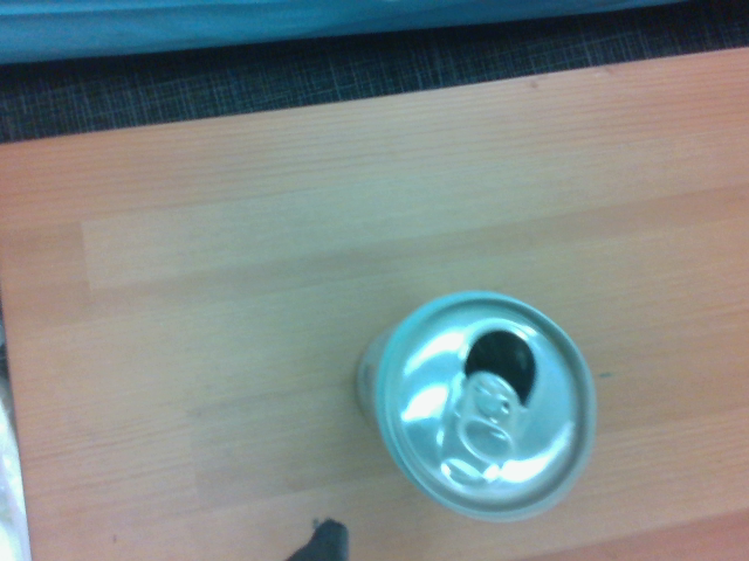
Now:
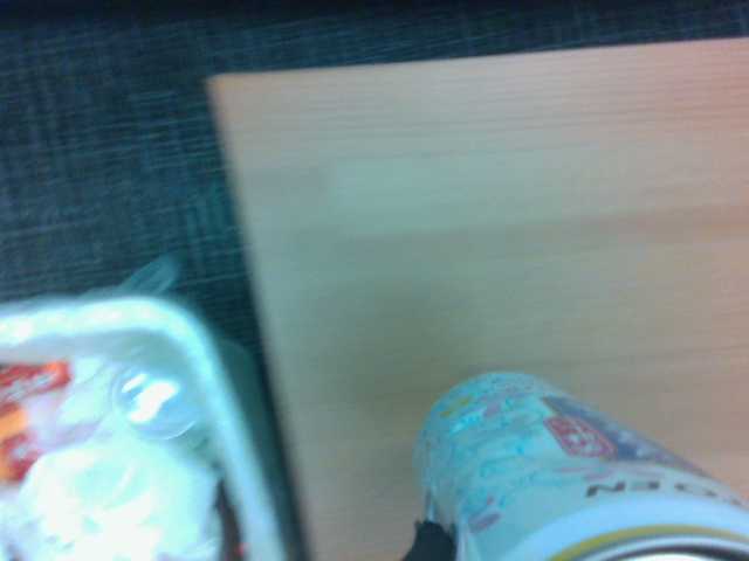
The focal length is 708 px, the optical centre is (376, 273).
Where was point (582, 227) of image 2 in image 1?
[261, 277]
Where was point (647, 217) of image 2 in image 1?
[317, 265]
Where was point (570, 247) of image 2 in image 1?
[252, 295]
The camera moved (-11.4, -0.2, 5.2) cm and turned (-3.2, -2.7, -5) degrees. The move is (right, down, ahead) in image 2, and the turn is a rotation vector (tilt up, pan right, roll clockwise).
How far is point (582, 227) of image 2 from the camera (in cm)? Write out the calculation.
Match in image 1: (261, 277)
Lens distortion: small
Without the rotation = (261, 277) rotated by (3.2, 2.7, 5) degrees = (297, 229)
Shift in x = 297 − 582 = -285 px
Pixels from centre = 297 − 376 = -79 px
Depth = (focal length × move right − pixels from centre × move ahead) ÷ shift = (708 × (-11.4) − (-79) × 5.2) ÷ (-285) = (-8071.2 − (-410.8)) ÷ (-285) = -7660.4 ÷ (-285) = 26.9 cm
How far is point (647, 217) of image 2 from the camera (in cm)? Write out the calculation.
Match in image 1: (317, 265)
Lens distortion: small
Without the rotation = (317, 265) rotated by (3.2, 2.7, 5) degrees = (353, 222)
Shift in x = 353 − 647 = -294 px
Pixels from centre = 353 − 376 = -23 px
Depth = (focal length × move right − pixels from centre × move ahead) ÷ shift = (708 × (-11.4) − (-23) × 5.2) ÷ (-294) = (-8071.2 − (-119.6)) ÷ (-294) = -7951.6 ÷ (-294) = 27.0 cm
